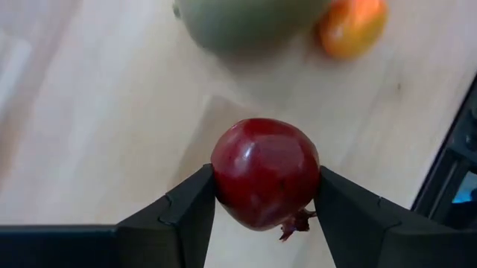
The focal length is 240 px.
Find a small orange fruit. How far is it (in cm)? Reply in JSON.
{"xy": [350, 27], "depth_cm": 11.3}
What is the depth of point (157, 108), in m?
0.134
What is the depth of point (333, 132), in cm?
14.5
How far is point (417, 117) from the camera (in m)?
0.150
